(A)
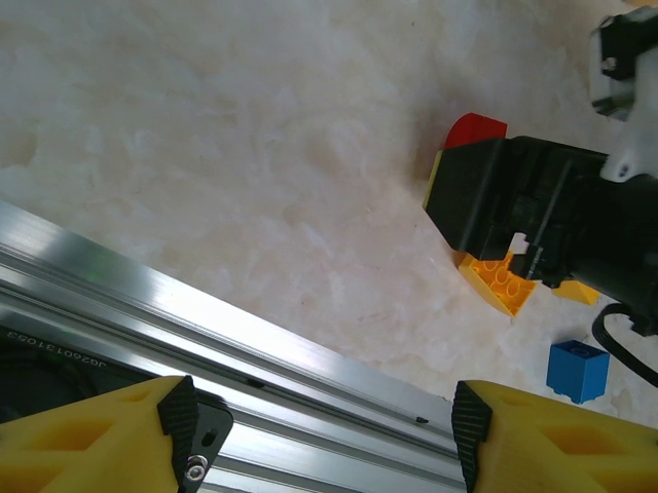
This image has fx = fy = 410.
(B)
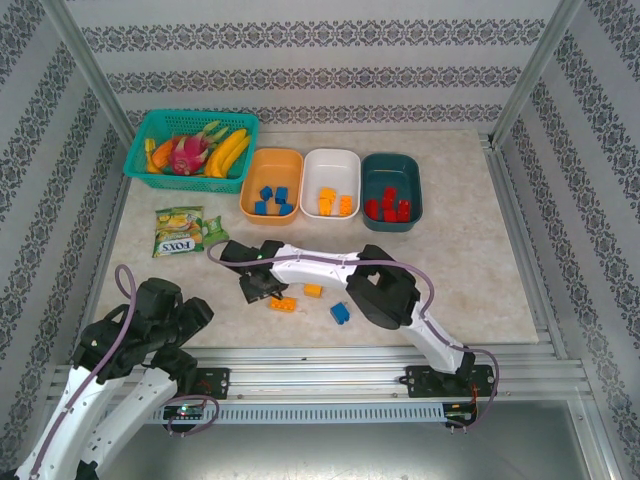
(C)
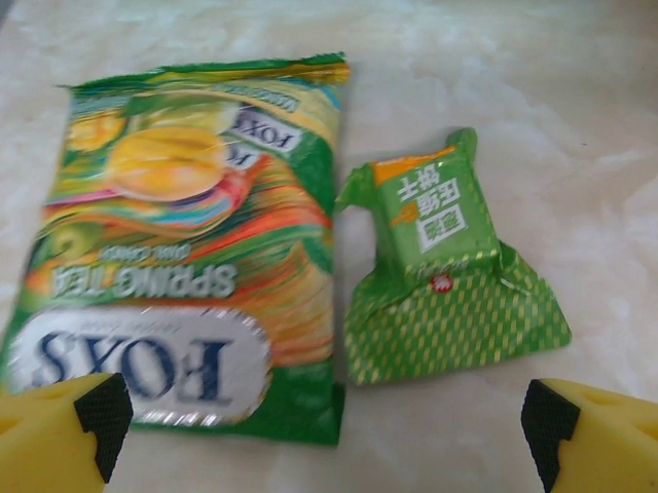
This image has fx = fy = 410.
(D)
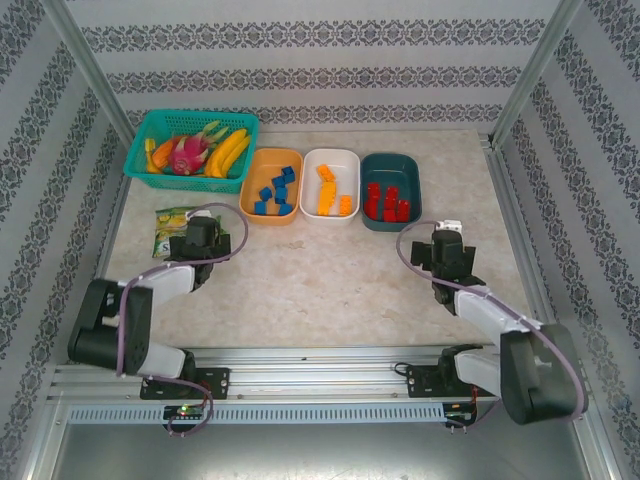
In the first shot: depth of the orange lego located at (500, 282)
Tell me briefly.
Somewhere near 0.281 metres.
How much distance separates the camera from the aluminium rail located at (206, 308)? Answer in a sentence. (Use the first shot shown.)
It's 0.227 metres away.
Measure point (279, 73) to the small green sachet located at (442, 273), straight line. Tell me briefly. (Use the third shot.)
Just about 0.104 metres.
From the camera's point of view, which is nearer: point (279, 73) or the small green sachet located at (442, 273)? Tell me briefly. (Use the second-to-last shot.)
Looks like the small green sachet located at (442, 273).
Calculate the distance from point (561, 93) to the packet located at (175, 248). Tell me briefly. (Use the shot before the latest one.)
Around 0.159 metres, point to point.
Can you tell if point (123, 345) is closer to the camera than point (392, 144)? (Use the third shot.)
yes
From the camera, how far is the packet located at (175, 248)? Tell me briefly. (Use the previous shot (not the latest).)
Maybe 0.140 metres.
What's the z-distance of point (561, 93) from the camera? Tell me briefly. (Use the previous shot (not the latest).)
Approximately 0.158 metres.
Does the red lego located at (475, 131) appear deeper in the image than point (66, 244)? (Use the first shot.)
yes
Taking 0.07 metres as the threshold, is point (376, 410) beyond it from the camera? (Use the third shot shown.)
yes
